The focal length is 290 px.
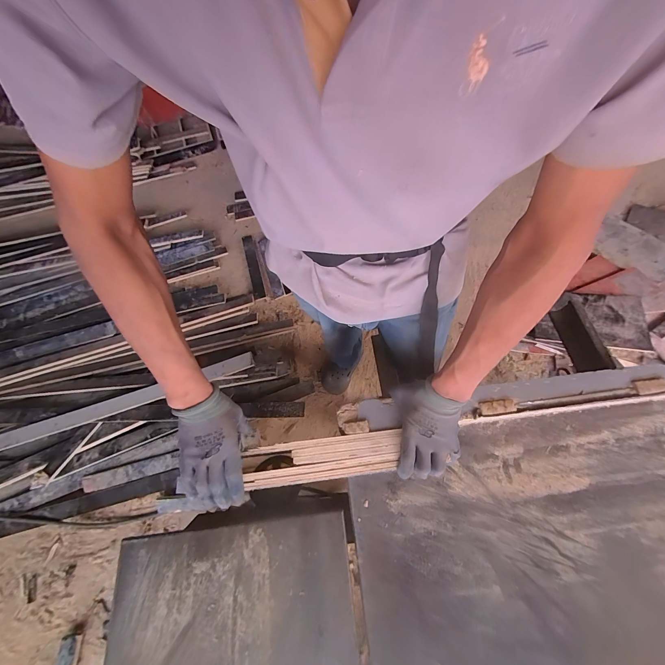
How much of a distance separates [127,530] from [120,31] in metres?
1.559

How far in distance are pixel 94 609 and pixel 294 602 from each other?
3.806 feet

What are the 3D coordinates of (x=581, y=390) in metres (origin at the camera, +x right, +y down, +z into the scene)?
(0.452, 0.106, 0.532)

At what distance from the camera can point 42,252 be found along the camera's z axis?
1.863m

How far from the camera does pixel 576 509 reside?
0.508m

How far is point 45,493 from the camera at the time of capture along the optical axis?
47.00 inches

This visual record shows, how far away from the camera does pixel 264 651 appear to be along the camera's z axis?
0.442 m

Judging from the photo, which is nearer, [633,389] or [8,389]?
[633,389]

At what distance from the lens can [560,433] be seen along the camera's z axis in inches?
21.99

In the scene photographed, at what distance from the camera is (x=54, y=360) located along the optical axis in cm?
146.3

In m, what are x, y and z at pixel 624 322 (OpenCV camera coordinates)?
(1.366, -0.048, 1.371)

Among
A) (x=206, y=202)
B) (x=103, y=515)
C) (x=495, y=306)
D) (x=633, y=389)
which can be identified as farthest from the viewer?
(x=206, y=202)

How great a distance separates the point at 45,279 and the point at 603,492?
2571 millimetres

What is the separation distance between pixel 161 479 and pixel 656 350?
92.06 inches

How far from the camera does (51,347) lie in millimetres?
1495

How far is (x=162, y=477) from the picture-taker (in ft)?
4.044

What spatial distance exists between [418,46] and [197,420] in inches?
18.47

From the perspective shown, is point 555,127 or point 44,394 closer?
point 555,127

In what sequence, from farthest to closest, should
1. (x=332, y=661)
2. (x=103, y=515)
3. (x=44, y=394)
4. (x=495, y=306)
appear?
(x=44, y=394), (x=103, y=515), (x=332, y=661), (x=495, y=306)

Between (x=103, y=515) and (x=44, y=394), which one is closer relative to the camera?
(x=103, y=515)

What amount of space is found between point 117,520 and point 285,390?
2.794 feet

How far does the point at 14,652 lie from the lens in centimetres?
100.9

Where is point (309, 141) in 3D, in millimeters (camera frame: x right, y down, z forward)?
(-17, -142, 219)
